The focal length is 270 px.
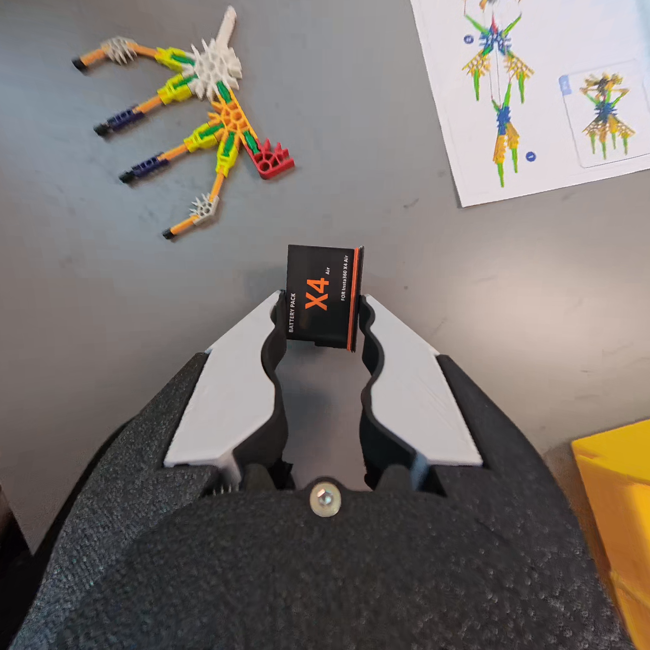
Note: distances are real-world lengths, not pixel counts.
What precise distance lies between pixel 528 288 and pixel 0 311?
1.122 ft

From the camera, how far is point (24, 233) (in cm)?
17.9

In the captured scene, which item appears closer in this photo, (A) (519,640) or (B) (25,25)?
(A) (519,640)

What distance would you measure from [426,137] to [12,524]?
367mm

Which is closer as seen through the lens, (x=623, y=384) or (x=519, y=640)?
(x=519, y=640)

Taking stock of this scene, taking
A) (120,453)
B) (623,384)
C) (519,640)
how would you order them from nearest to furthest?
1. (519,640)
2. (120,453)
3. (623,384)

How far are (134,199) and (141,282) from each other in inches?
2.19

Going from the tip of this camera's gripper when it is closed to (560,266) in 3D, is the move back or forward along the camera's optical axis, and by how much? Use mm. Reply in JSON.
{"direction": "forward", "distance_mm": 25}

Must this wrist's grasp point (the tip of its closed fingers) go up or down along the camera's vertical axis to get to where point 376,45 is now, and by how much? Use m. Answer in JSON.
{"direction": "up", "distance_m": 0.175}

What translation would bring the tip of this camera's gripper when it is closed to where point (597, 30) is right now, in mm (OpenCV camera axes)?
(184, -185, 32)

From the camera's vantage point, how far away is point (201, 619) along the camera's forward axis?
0.039 m

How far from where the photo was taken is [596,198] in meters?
0.180

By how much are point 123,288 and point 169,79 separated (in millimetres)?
144

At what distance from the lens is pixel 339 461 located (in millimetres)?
172

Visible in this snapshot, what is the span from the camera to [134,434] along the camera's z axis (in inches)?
2.65

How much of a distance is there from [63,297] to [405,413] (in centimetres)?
22.1

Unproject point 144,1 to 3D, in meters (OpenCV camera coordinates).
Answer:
(-0.123, -0.220, 0.185)

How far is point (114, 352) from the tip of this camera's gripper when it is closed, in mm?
141

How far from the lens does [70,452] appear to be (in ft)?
0.562

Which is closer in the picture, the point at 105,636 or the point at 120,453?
the point at 105,636

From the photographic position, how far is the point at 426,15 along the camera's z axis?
18.6cm

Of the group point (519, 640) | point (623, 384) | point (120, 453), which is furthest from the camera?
point (623, 384)

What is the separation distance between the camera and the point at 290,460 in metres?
0.171

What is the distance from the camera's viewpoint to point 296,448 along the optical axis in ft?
0.564

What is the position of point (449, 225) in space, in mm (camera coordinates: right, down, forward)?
(82, -65, 179)

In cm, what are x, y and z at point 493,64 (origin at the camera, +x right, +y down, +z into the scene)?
(11.3, -17.6, 18.4)

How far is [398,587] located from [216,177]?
21.2 cm
